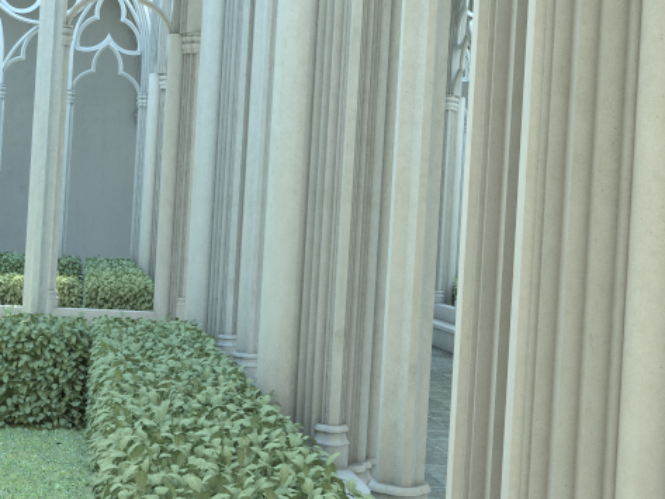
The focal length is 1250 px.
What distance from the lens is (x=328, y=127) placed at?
6356 mm

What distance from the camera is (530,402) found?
2759 millimetres

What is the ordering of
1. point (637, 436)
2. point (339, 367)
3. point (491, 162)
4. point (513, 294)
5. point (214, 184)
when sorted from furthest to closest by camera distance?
point (214, 184)
point (339, 367)
point (491, 162)
point (513, 294)
point (637, 436)

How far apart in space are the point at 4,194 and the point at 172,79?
13092 mm

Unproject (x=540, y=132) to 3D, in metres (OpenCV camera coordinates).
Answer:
(0.46, -0.26, 2.75)

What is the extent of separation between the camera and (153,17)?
2308 centimetres

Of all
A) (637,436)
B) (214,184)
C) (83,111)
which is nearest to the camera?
(637,436)

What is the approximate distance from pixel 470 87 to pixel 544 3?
1.55ft

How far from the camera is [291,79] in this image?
644cm

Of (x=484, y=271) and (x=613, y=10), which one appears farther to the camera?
(x=484, y=271)

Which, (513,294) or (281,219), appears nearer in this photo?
(513,294)

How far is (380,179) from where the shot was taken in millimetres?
6544

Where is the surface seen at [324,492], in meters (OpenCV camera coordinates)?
(-0.03, 0.85, 4.36)

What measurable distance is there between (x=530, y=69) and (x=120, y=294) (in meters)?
13.6

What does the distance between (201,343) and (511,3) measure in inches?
249

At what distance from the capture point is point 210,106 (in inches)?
431

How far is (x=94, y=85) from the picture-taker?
27.7 meters

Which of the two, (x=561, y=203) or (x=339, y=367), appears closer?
(x=561, y=203)

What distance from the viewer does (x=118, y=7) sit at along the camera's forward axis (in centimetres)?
2778

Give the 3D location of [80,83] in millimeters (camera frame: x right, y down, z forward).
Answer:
(-5611, -3702, 27664)

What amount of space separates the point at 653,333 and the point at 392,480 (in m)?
2.50

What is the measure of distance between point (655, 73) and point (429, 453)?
7830 millimetres

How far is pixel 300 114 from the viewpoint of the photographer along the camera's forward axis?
6437mm
